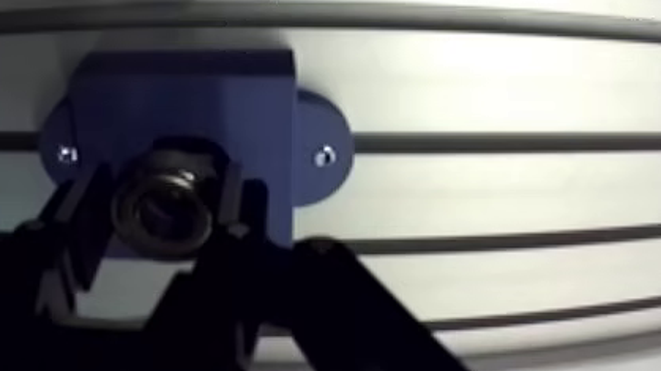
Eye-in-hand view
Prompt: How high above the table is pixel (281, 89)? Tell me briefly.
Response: It's 2.4 centimeters up.

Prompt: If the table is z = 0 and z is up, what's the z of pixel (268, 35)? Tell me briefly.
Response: It's 0.0 centimeters up.

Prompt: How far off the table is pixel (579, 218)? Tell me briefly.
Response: It's 0.0 centimeters up.

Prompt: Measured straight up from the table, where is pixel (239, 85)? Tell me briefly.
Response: It's 2.4 centimeters up.

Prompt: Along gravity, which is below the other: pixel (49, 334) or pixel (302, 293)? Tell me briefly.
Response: Pixel (302, 293) is lower.

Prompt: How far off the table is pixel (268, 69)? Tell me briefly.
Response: It's 1.8 centimeters up.

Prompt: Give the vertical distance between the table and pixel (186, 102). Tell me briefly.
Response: Its height is 2.4 centimeters.

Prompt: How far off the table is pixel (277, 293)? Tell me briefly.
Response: Its height is 10.4 centimeters.

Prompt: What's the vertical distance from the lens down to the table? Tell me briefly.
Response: It's 20.3 centimeters up.

